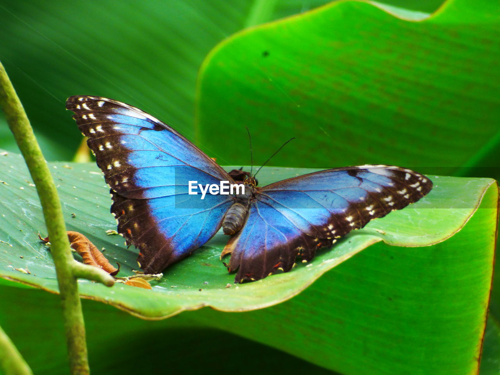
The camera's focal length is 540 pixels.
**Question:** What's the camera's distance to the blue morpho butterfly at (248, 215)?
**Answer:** 0.180 m

